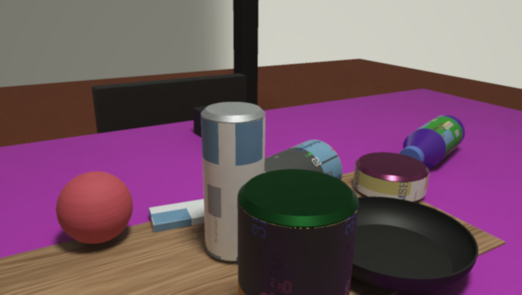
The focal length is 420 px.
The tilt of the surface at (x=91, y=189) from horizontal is 36 deg.
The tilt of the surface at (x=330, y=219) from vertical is 45 deg.
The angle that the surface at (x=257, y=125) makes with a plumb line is 0 deg.
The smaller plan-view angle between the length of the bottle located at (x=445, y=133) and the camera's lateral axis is 51 deg.
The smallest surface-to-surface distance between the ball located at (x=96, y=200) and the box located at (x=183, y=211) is 0.023 meters.
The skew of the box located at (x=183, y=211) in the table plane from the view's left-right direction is 22 deg.
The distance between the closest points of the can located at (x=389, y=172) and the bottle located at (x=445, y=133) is 0.010 meters.
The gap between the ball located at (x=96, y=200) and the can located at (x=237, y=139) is 0.071 meters.
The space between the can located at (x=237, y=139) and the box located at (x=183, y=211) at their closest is 0.026 meters.
